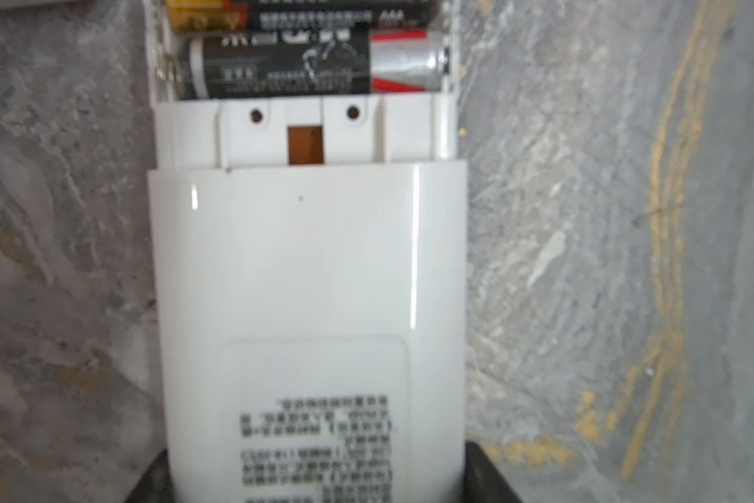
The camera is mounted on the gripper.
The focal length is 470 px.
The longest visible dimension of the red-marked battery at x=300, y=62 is 4.2cm.
